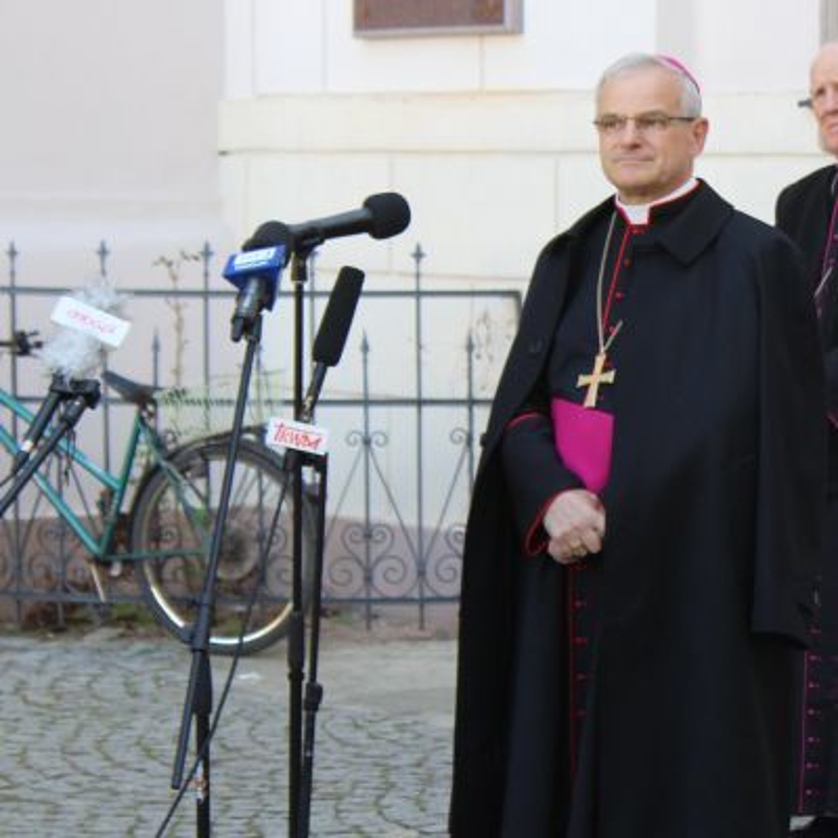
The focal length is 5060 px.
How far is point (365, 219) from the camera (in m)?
10.311
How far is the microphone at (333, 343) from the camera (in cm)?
1012.0
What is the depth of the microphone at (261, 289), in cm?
998.6
